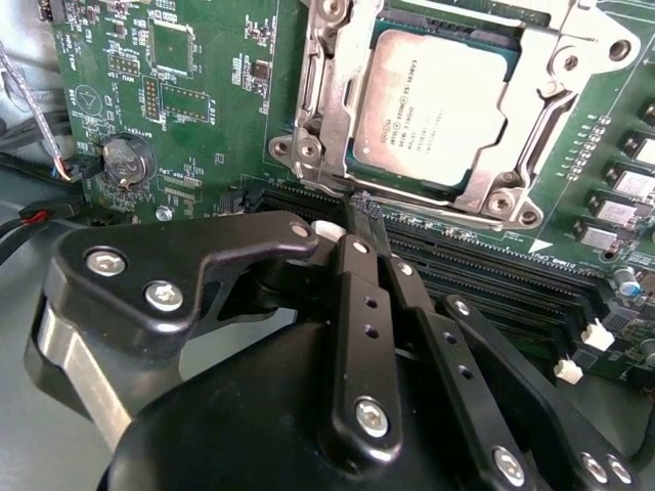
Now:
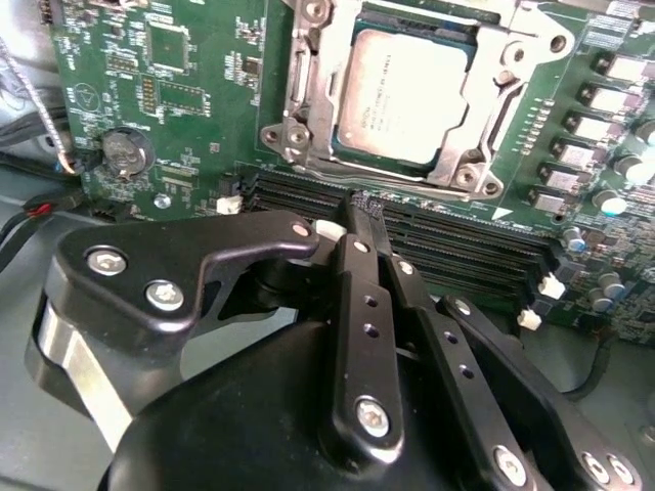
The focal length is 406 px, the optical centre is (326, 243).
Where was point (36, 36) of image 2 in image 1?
[41, 35]
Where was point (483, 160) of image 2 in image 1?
[521, 184]
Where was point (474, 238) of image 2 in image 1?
[506, 273]
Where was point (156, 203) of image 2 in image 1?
[157, 215]
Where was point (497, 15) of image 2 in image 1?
[547, 16]
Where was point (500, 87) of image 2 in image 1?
[546, 100]
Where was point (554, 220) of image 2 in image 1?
[603, 257]
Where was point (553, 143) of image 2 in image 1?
[607, 168]
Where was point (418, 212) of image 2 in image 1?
[442, 240]
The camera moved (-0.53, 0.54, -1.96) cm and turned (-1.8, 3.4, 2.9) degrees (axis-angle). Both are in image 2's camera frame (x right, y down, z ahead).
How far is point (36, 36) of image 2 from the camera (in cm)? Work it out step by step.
Match in image 1: (41, 35)
Lens distortion: small
Without the rotation = (41, 35) rotated by (1.8, -3.4, -2.9) degrees = (-13, 25)
Parallax in x = -13 - 36 = -49 px
Pixels from centre = -13 - 326 = -339 px
Depth = (focal length * move right - pixels from centre * move ahead) / parallax = (406 * (-0.53) - (-339) * (-1.96)) / (-49) = (-215.18 - 664.44) / (-49) = -879.62 / (-49) = 18.0 cm
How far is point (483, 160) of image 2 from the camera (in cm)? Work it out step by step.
Match in image 1: (521, 184)
Lens distortion: small
Without the rotation = (521, 184) rotated by (1.8, -3.4, -2.9) degrees = (490, 164)
Parallax in x = 490 - 483 = 7 px, too small to triangulate
Estimated depth ~ 15.7 cm
